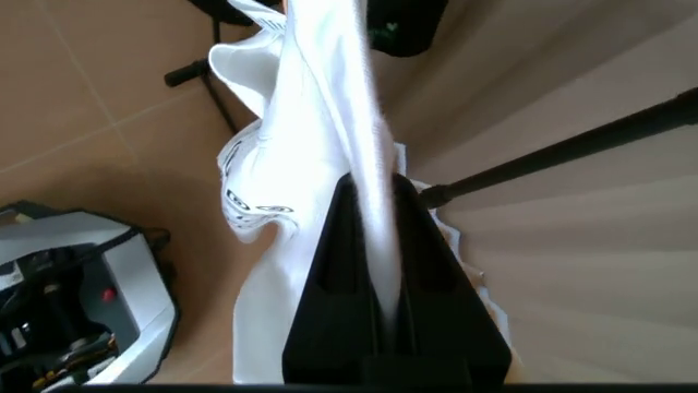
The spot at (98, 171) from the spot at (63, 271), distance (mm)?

About 351 mm, straight-line.

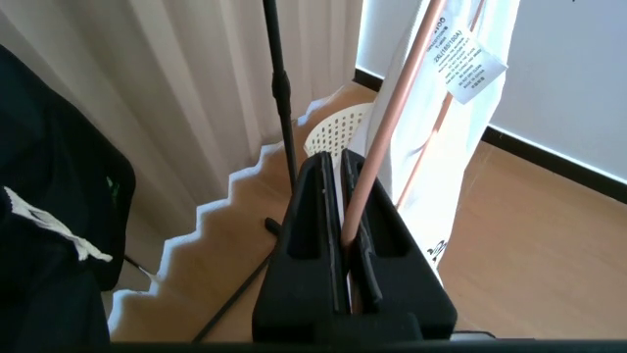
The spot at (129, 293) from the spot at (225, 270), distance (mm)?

About 341 mm, straight-line.

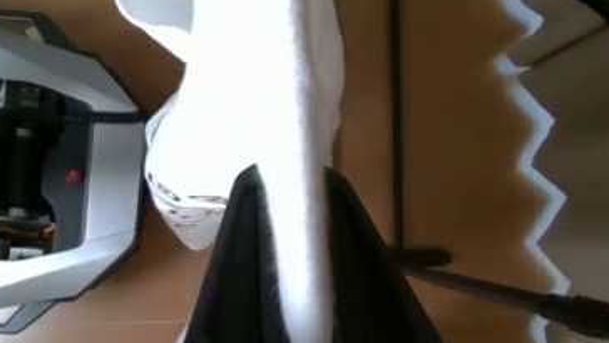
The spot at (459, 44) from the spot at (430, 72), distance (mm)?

About 90 mm, straight-line.

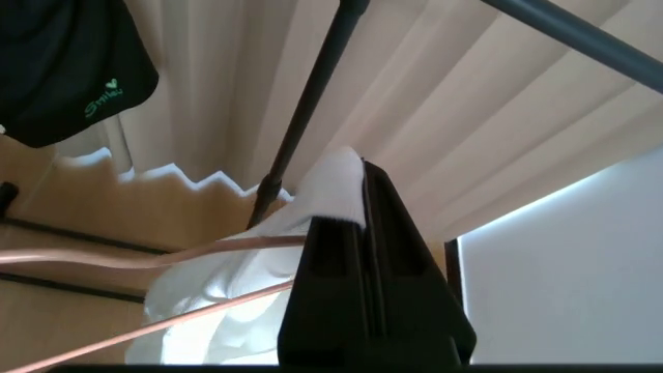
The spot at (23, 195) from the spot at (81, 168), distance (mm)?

About 166 mm, straight-line.

